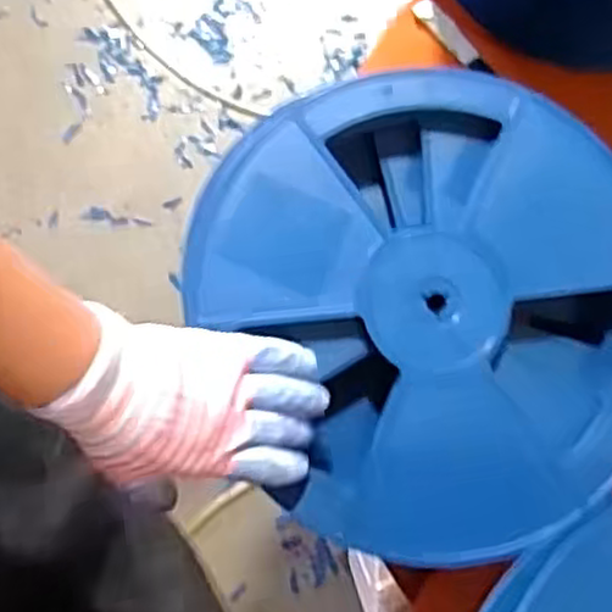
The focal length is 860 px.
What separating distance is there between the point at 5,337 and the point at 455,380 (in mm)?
297

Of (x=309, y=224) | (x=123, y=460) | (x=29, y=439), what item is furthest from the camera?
(x=29, y=439)

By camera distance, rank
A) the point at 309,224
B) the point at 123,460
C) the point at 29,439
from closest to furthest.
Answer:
the point at 123,460
the point at 309,224
the point at 29,439

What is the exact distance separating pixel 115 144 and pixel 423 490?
0.85 metres

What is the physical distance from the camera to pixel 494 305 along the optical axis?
57.7 centimetres

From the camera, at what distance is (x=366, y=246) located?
0.58 metres

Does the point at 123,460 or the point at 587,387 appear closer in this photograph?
the point at 123,460

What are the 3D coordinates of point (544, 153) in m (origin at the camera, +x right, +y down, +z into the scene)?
(0.166, -0.107, 0.586)

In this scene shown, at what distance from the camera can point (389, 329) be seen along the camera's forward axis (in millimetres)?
575

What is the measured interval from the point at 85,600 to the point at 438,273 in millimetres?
354

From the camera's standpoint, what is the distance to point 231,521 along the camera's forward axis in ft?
4.01

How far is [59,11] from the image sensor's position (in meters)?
1.26

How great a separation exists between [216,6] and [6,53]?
1.064ft

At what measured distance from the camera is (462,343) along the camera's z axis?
0.57 meters

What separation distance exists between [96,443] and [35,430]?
0.841ft

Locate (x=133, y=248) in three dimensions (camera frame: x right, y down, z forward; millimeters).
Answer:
(-254, -88, 1265)

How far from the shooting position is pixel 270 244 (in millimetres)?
575

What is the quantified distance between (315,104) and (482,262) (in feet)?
0.52

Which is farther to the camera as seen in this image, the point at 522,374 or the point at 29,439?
the point at 29,439

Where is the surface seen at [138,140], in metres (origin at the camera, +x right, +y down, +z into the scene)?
(-0.250, -0.248, 1.261)

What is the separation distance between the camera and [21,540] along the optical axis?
63.5 centimetres

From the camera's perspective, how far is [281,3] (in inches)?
50.41

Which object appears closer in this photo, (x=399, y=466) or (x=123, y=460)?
(x=123, y=460)
